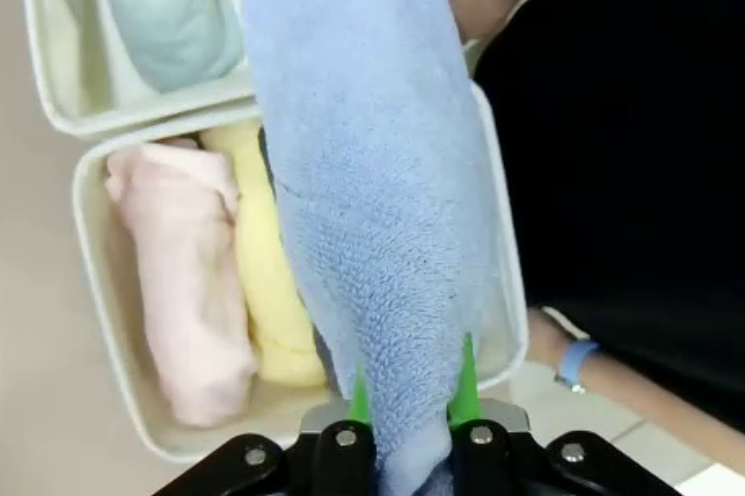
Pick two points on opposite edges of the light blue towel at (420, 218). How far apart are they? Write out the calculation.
True span ≈ 5.8 cm
Edge pixels: (284, 245), (495, 204)
Span in pixels = sqrt((495 - 284)^2 + (245 - 204)^2) = 215 px
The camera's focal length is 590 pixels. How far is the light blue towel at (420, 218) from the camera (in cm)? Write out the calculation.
Distance = focal length * true span / span in pixels = 590 * 5.8 / 215 = 15.9 cm
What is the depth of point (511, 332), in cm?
41.7
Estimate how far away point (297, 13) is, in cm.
16.7
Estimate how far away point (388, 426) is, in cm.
11.2
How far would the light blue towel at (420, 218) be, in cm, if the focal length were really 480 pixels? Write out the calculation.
Distance = focal length * true span / span in pixels = 480 * 5.8 / 215 = 12.9 cm
